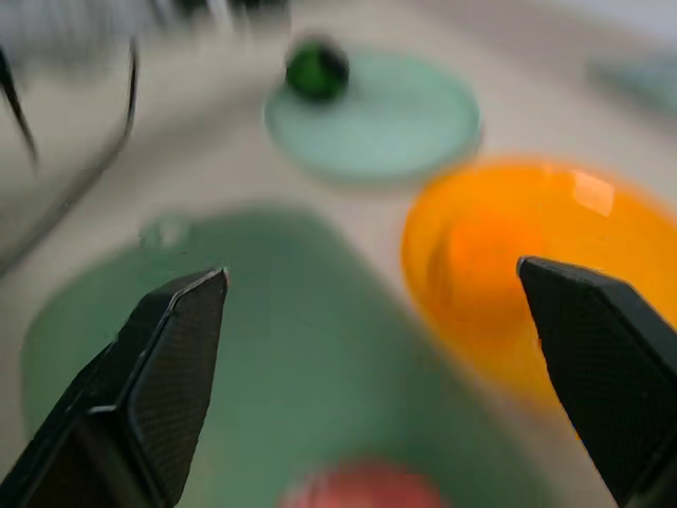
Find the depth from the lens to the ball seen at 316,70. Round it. Around 0.40 m
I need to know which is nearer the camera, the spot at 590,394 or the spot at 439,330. The spot at 590,394
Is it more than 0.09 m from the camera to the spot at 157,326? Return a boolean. False
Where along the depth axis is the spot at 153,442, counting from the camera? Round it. Around 0.06 m
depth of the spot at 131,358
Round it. Around 0.06 m
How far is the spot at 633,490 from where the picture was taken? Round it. Around 0.06 m
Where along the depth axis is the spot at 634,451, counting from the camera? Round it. Around 0.06 m
